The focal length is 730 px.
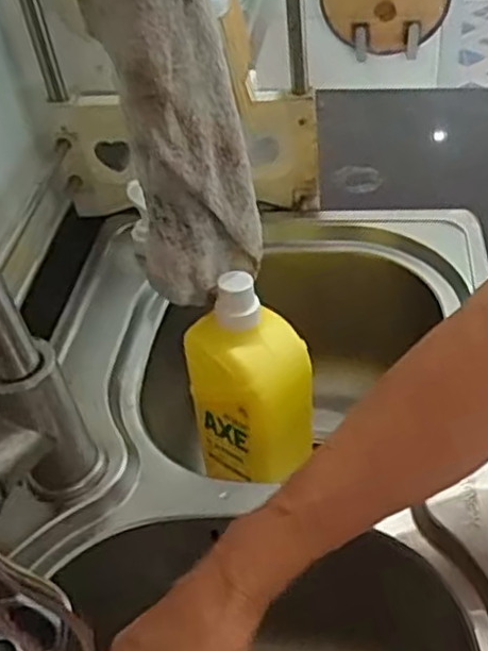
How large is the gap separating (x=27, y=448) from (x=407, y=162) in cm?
52.0

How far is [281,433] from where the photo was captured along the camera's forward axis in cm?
59.3

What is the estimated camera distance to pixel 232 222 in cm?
53.2

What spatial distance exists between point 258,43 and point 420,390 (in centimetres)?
141.8

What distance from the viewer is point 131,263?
29.61 inches

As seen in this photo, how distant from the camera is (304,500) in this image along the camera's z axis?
0.37 m

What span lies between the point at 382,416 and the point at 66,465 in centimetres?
23.0

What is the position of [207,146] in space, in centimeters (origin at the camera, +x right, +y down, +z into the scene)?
(-2.1, -11.4, 47.9)

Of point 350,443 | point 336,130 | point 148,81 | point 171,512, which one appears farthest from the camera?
point 336,130

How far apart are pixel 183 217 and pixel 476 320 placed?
0.719ft

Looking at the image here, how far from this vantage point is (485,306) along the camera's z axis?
0.37 m

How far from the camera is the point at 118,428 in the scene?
0.57 metres

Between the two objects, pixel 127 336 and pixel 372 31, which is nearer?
pixel 127 336

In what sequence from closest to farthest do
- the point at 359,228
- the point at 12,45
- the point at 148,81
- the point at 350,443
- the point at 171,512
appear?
the point at 350,443, the point at 148,81, the point at 171,512, the point at 359,228, the point at 12,45

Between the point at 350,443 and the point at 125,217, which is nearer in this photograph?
the point at 350,443

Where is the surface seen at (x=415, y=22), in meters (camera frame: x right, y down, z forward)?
(0.447, -0.773, 1.866)

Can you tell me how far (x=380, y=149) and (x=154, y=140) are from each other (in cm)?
42.0

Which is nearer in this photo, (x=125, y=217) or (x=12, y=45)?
(x=125, y=217)

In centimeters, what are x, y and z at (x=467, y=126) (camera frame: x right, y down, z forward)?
(26.1, -23.0, 82.9)

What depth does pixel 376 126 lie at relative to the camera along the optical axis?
0.84 m

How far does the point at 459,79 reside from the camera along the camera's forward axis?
101.86 inches

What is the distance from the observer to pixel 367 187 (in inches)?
30.17

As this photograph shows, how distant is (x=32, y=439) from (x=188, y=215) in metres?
0.18
